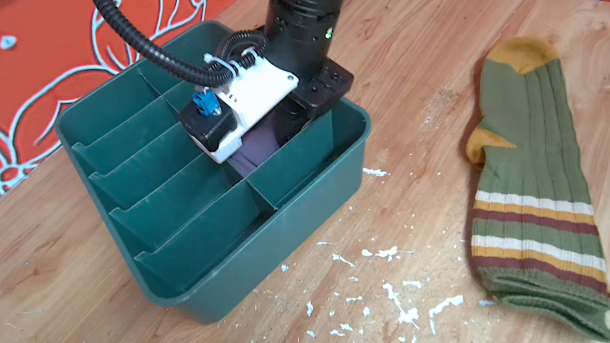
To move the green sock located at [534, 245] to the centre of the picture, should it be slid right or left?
left
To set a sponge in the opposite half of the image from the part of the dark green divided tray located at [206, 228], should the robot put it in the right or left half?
right
